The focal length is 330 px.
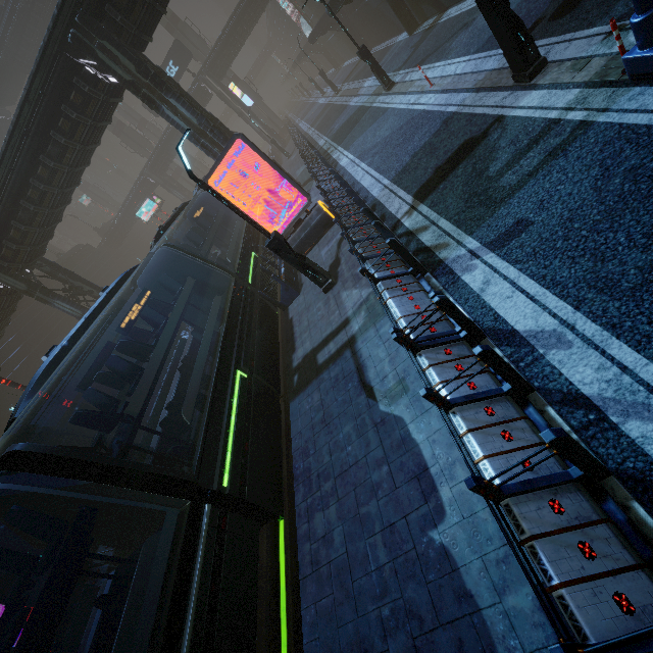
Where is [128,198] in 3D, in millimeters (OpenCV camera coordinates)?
(-27048, -17452, 44500)

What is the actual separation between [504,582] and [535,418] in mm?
1839

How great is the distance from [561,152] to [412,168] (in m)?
5.18

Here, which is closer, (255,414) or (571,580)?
(571,580)

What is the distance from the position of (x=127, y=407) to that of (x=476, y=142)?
33.9 ft

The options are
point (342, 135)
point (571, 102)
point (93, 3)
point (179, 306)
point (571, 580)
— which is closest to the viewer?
point (571, 580)

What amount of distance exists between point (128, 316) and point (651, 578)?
357 inches

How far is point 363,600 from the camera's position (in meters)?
4.66

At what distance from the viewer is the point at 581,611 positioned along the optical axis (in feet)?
8.48

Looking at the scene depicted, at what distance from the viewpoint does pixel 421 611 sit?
4.05m

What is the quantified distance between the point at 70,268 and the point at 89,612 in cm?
4569

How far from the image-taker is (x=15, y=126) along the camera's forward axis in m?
14.2

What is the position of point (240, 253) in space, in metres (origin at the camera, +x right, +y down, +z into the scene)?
(-3.74, -3.17, 14.18)

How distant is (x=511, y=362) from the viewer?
482cm

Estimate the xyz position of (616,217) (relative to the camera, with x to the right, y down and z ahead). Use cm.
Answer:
(422, -158, 475)

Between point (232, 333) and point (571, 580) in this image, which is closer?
point (571, 580)

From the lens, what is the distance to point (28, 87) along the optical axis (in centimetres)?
1332

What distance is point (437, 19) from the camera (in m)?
18.2

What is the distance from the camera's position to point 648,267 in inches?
162

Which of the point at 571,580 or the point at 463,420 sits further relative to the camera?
the point at 463,420

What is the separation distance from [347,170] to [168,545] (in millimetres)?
16224

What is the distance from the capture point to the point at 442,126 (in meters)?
10.7

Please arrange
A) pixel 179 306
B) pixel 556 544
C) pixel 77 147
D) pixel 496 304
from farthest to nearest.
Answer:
pixel 77 147 → pixel 179 306 → pixel 496 304 → pixel 556 544
